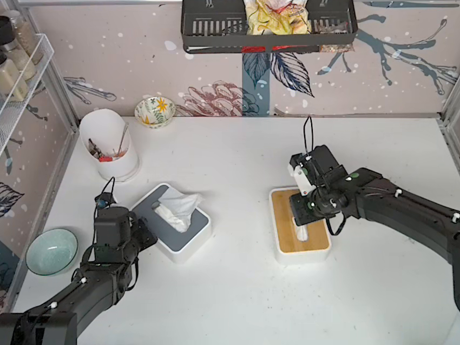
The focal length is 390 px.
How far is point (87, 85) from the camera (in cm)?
118.1
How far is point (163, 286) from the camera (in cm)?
91.5
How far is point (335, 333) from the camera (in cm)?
82.5
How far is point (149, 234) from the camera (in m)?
0.825
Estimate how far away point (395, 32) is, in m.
1.087
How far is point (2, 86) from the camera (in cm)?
78.1
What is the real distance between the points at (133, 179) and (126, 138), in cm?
12.9
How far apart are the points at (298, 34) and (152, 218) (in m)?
0.548
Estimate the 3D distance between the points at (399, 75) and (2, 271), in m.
1.181
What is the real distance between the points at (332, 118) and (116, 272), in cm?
82.6
